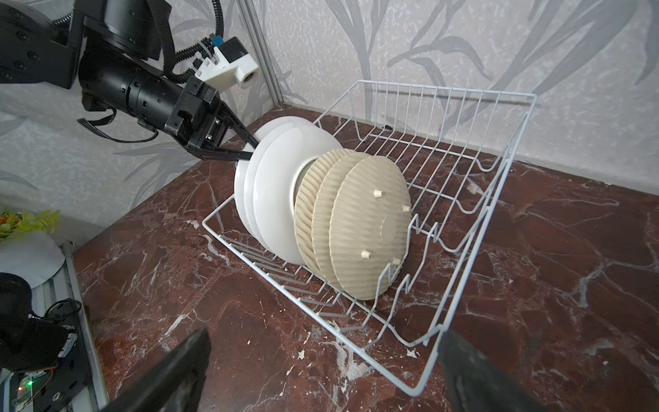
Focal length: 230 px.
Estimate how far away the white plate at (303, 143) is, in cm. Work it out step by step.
True size ≈ 18.1 cm
Edges: (270, 249), (309, 125)
Size in the image = √((309 − 270)² + (249 − 125)²) = 130 px
Depth = focal length × true size ÷ size in the image = 230 × 18.1 ÷ 130 = 32.0 cm
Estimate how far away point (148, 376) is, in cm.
6.9
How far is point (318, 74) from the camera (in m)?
0.696
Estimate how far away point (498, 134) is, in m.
0.475
